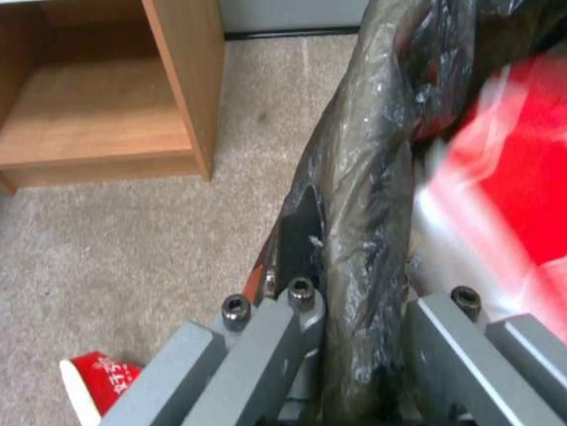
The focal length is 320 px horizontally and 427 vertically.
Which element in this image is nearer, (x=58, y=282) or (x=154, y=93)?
(x=58, y=282)

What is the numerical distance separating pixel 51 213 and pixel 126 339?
0.258 meters

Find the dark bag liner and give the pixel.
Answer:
(363, 187)

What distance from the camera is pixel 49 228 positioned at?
1.866ft

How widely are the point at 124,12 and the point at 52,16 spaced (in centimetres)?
15.7

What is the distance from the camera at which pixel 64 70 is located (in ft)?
2.095

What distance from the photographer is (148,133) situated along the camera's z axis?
55.8 centimetres

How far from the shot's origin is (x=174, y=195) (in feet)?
1.914

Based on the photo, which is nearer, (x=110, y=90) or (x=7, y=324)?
(x=7, y=324)

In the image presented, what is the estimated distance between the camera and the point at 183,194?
1.915ft

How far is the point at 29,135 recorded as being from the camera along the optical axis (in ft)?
1.854

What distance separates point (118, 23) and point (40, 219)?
0.354 meters

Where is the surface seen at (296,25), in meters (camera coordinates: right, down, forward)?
(0.032, -0.332, 0.746)

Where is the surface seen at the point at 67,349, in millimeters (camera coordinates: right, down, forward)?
(-328, 155, 480)

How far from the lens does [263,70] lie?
2.331ft

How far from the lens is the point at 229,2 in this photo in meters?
0.716

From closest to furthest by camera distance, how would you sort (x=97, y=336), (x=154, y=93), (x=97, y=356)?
(x=97, y=356) < (x=97, y=336) < (x=154, y=93)

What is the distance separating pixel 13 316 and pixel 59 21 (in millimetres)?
488
